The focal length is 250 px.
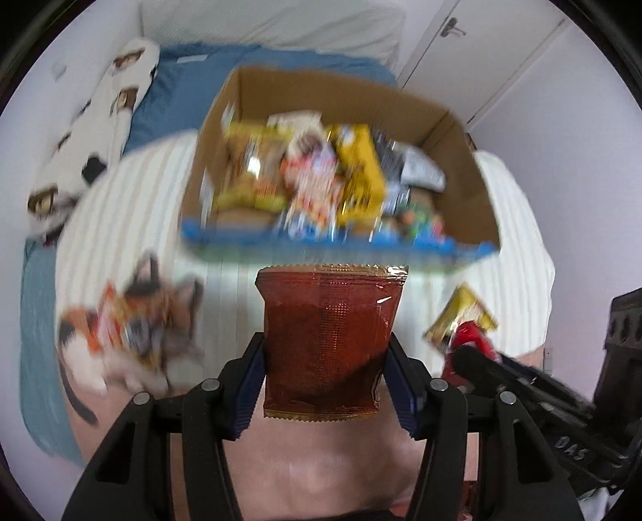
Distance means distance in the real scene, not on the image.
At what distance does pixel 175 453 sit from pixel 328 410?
10.30 inches

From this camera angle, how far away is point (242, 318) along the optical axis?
0.27 m

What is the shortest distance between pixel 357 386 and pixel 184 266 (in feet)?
0.79

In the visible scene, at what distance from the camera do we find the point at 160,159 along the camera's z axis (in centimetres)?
28.0

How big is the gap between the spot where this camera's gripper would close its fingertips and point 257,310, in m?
0.16

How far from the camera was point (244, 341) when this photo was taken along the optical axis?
26.0cm

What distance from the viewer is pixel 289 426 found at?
25.7 centimetres

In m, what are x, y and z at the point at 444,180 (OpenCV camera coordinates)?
(0.191, -0.141, 0.338)

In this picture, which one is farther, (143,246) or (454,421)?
(143,246)

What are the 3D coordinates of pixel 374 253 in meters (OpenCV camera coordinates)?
(0.048, -0.016, 0.231)

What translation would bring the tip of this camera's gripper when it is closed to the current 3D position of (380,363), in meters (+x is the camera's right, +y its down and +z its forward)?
(0.025, 0.007, -0.028)

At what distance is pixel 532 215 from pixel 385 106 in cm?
43.9

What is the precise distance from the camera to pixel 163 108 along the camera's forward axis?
2.277 feet

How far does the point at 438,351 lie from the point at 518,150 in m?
2.03

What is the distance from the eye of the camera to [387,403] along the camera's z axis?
0.917ft

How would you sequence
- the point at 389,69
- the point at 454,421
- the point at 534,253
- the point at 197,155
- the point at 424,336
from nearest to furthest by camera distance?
the point at 454,421
the point at 197,155
the point at 424,336
the point at 534,253
the point at 389,69

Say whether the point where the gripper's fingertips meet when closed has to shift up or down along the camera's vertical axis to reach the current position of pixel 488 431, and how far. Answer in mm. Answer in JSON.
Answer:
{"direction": "down", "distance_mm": 21}

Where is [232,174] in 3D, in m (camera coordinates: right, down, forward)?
(-0.119, -0.126, 0.290)

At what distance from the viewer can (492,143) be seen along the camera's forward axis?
1568 millimetres

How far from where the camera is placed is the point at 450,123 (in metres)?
0.31

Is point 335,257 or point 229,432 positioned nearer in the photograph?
point 229,432

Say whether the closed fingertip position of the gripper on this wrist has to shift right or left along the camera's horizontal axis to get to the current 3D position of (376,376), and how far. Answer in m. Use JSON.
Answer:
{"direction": "right", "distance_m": 0.024}

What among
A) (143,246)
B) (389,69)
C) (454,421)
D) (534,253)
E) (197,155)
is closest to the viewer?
(454,421)

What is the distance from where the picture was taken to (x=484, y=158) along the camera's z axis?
43.5 centimetres

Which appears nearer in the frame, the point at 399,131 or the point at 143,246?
the point at 143,246

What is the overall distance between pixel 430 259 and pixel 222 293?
0.24 metres

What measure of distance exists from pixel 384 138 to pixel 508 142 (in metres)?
1.97
